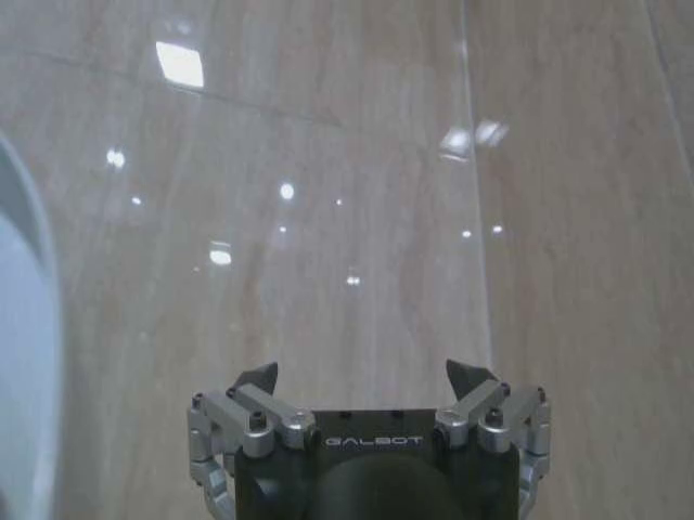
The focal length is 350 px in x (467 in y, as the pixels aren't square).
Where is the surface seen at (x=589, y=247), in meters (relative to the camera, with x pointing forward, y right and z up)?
(0.407, 0.274, 0.017)

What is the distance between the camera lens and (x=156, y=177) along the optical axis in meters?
0.50

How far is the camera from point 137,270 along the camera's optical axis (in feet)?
1.50

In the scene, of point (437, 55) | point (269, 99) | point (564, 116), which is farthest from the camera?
point (437, 55)

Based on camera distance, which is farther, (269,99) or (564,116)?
(269,99)

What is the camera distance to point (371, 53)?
0.73m

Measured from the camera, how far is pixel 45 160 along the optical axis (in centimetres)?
48.4

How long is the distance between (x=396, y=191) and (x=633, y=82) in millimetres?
318

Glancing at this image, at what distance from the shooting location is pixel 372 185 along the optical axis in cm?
58.6

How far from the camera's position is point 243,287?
480 mm

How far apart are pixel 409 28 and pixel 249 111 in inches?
16.12

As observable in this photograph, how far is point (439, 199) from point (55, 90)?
23.86 inches

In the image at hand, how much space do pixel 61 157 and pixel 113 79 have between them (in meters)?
0.13

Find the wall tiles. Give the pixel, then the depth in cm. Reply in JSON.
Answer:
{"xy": [325, 217], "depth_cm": 54.5}

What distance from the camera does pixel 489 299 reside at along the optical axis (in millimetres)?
557

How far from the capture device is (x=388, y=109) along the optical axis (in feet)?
2.19

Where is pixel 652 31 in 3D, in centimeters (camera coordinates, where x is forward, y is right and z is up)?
(36.1, 30.7, 18.1)
